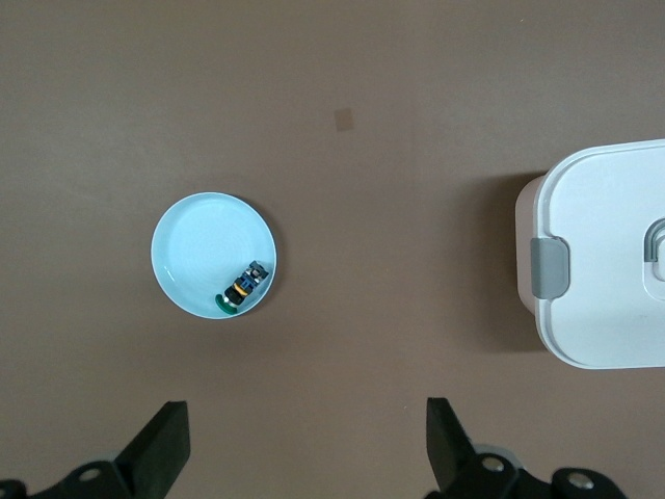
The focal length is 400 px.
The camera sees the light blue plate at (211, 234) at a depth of 59.3 cm.
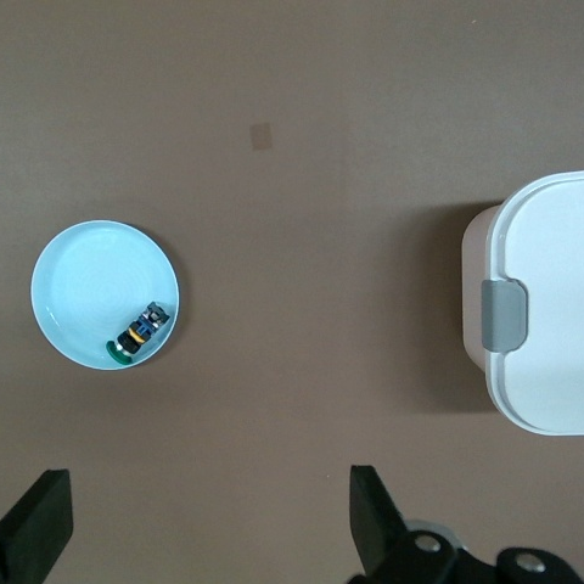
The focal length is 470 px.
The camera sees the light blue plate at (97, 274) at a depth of 58.9 cm.
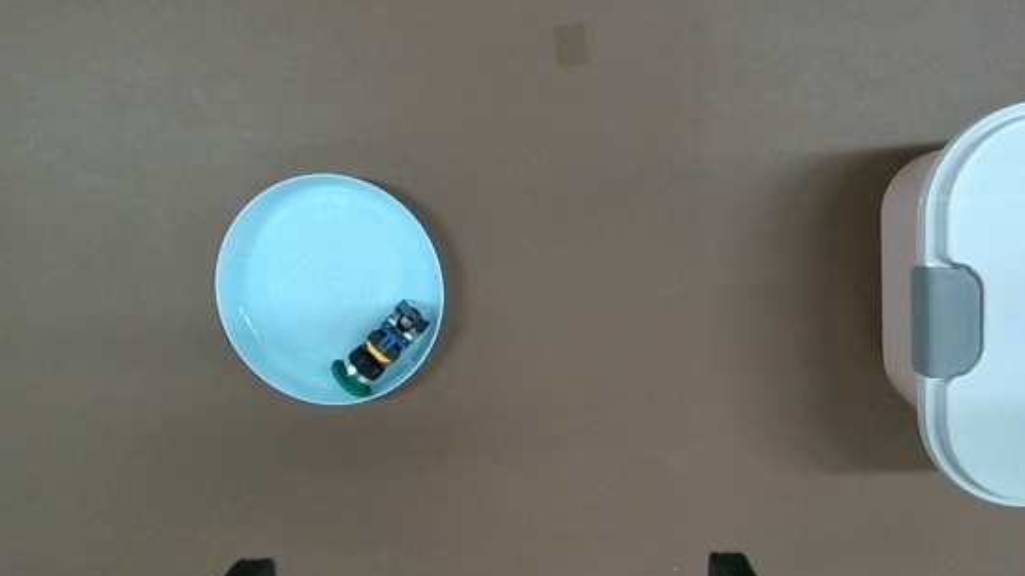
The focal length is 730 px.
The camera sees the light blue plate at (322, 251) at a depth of 58.8 cm.
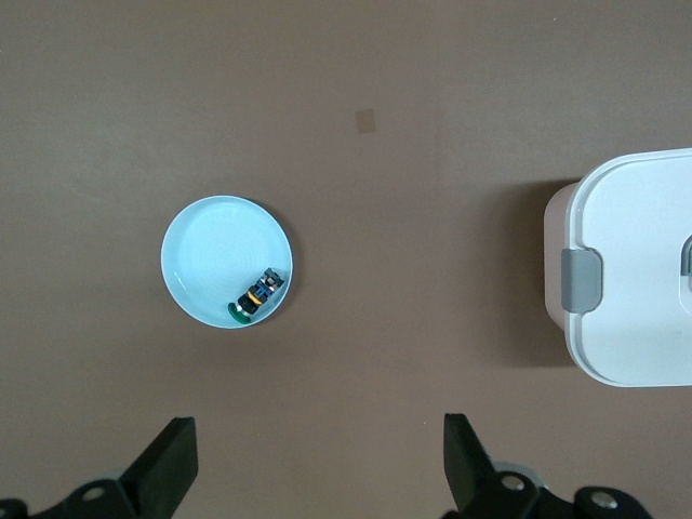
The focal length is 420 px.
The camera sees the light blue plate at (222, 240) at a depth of 58.8 cm.
